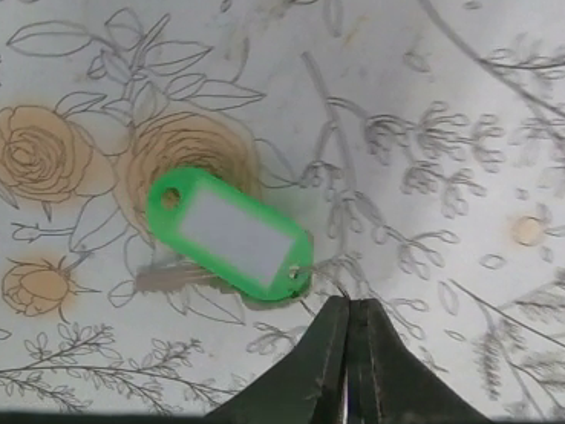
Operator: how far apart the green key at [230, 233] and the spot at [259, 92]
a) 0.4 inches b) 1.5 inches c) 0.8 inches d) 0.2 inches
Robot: b) 1.5 inches
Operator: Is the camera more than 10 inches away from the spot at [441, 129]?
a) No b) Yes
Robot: a) No
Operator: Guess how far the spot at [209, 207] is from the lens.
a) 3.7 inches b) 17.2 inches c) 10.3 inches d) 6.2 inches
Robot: d) 6.2 inches
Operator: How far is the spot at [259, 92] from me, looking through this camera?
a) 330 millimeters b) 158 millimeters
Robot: b) 158 millimeters
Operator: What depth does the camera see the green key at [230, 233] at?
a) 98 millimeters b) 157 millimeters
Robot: b) 157 millimeters
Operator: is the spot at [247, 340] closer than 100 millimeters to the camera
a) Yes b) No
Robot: b) No
